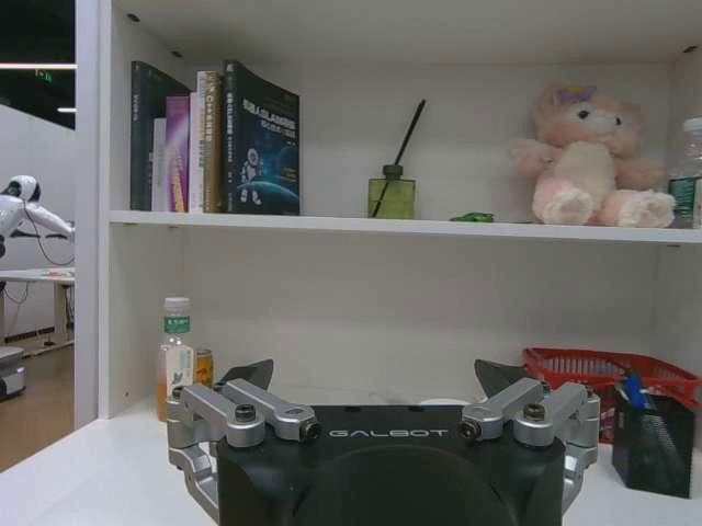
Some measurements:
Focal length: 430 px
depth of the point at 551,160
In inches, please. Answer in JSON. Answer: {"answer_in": 29.5}
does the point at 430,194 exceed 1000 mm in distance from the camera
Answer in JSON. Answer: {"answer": false}
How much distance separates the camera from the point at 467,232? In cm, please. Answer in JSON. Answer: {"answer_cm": 63.2}
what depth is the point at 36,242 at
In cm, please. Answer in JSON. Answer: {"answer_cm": 402.2}
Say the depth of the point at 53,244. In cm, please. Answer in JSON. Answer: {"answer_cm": 415.5}
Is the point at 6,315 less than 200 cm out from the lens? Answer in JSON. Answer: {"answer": false}
